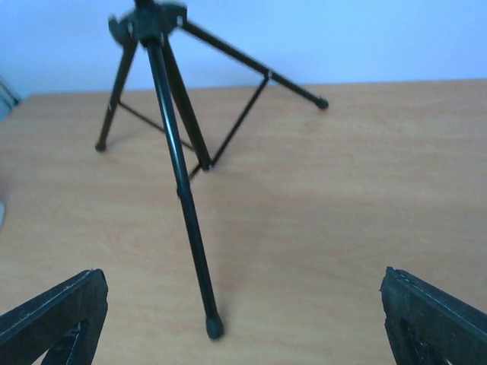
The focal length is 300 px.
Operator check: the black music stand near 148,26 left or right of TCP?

left

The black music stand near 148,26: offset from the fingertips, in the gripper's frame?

87 mm to the left, 81 mm up and 231 mm forward

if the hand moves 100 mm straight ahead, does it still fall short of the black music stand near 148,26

yes

